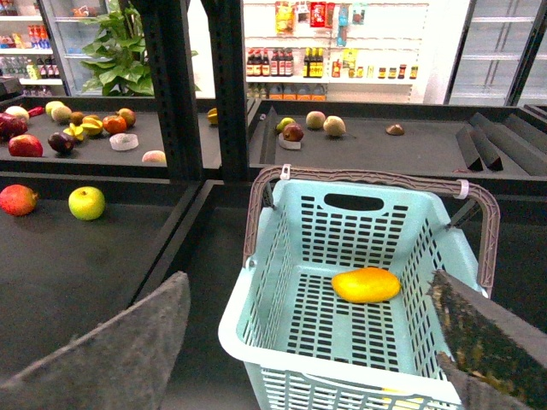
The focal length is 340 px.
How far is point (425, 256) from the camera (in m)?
0.548
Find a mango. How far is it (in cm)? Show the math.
Position in the image: (367, 284)
Endpoints: (332, 286), (400, 283)
Span in the image = √((400 - 332)² + (286 - 283)²) = 68 px
Actual span ≈ 12.1 cm
Distance from the camera = focal length · actual span / span in the image = 340 · 12.1 / 68 = 60.5 cm
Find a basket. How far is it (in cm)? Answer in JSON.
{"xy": [235, 328], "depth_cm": 35.7}
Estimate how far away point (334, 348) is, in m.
0.539
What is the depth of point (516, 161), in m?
1.166
